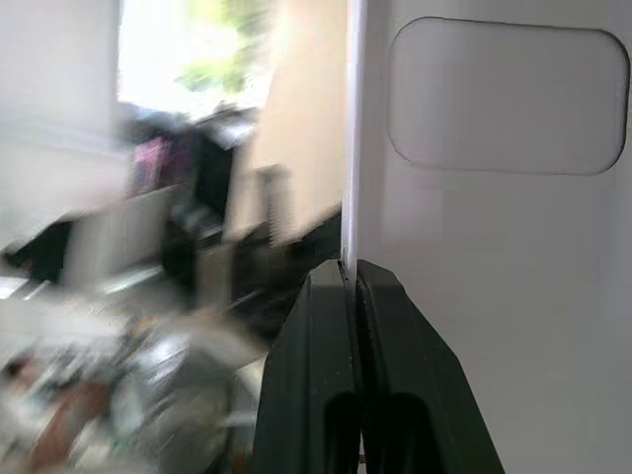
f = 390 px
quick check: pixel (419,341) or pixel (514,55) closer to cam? Pixel (419,341) is closer to the camera.
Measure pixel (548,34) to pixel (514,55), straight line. I'd say 13 mm.
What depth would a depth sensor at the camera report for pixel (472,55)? Close to 107 mm.
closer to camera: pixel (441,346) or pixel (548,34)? pixel (441,346)
